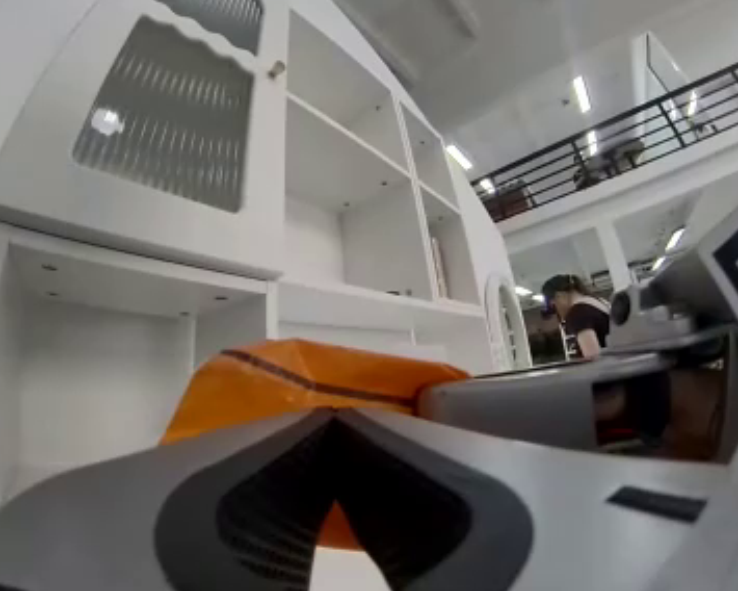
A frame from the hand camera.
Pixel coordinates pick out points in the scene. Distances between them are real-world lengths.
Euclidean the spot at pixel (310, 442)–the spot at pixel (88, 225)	0.252 m.
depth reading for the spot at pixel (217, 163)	0.303 m.
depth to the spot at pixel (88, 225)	0.190 m.
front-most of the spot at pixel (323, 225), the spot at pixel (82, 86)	The spot at pixel (82, 86).
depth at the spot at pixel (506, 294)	2.167 m.
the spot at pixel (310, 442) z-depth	0.094 m.
